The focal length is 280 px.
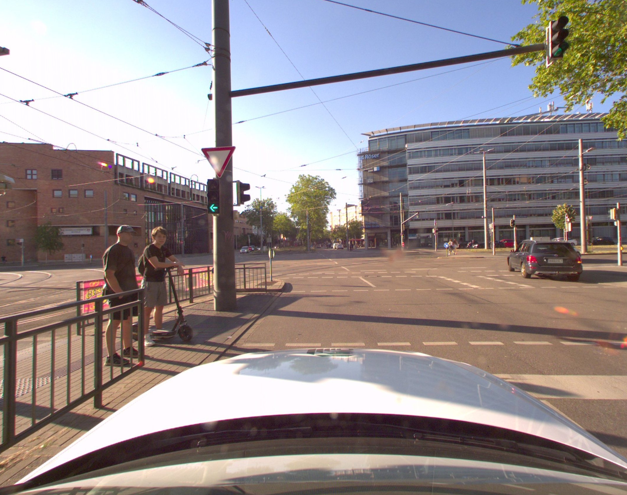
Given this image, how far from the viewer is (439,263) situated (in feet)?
63.9

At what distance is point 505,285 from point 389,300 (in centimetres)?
526

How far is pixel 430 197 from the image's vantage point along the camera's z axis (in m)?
57.3

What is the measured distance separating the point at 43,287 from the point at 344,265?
1632cm

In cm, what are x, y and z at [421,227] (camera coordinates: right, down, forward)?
(2260, -401, 5785)

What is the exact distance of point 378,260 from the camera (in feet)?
79.9

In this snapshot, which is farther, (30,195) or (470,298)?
(30,195)

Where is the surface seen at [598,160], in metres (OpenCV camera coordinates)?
(56.59, -16.97, 53.26)

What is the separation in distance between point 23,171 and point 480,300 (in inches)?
2901

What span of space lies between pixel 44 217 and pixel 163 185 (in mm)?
21543

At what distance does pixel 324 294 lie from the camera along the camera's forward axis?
8768mm

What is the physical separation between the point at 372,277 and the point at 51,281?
693 inches

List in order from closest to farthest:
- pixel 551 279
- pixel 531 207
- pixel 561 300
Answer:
pixel 561 300
pixel 551 279
pixel 531 207

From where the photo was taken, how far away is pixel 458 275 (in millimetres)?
12815

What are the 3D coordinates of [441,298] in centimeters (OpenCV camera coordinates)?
(355, 139, 772)

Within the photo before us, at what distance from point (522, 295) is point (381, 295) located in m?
3.98

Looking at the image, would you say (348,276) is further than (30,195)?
No

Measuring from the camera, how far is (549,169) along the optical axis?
5395 centimetres

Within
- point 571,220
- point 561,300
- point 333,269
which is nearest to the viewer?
point 561,300

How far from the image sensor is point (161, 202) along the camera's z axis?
225 feet

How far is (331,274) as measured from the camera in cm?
1483

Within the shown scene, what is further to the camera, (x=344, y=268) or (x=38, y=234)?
(x=38, y=234)

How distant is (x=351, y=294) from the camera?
8.61m
